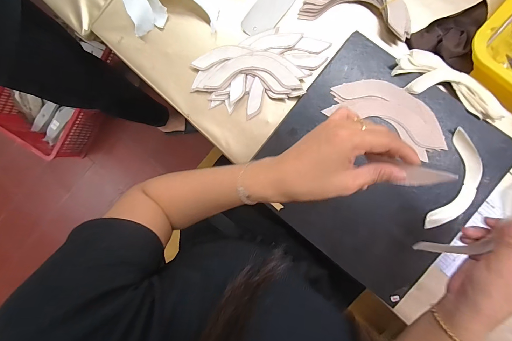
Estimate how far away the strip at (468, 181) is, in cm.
38.6
